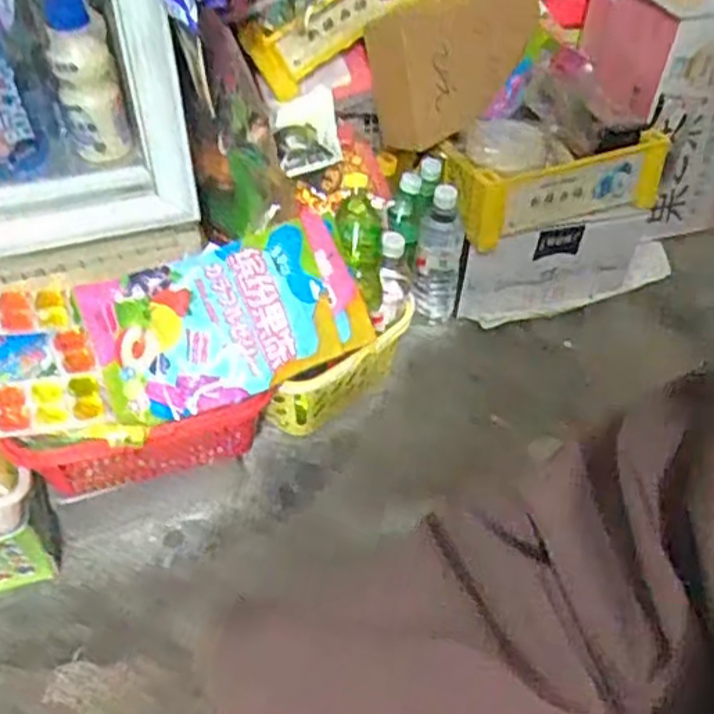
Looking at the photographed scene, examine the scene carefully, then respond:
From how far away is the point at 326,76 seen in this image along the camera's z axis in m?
1.04

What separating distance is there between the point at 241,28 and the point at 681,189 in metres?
0.70

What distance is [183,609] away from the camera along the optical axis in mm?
897

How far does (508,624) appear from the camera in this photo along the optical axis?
0.869 feet

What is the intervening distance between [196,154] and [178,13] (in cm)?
16.0

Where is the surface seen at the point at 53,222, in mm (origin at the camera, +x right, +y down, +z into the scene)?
(-316, -139, 871)

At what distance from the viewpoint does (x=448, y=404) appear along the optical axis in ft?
3.58

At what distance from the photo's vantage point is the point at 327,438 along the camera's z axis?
3.504 feet

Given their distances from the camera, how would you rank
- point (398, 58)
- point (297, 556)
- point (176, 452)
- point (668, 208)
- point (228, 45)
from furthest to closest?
point (668, 208) → point (398, 58) → point (297, 556) → point (176, 452) → point (228, 45)

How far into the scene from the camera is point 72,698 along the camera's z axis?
2.675 ft

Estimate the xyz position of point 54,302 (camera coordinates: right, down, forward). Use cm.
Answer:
(-30.5, -5.3, 83.6)

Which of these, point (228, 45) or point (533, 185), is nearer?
point (228, 45)

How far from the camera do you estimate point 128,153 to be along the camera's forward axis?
2.906 ft

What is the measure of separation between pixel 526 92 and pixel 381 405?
18.10 inches

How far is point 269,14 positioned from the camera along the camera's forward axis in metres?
0.98

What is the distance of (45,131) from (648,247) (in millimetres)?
868

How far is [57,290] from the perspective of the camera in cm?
84.4

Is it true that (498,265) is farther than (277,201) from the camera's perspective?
Yes

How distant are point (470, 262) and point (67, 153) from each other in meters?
0.52

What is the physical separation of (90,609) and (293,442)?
31.8cm

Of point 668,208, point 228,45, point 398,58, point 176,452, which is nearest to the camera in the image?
point 228,45

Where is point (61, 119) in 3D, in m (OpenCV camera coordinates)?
(-0.309, -0.247, 0.885)
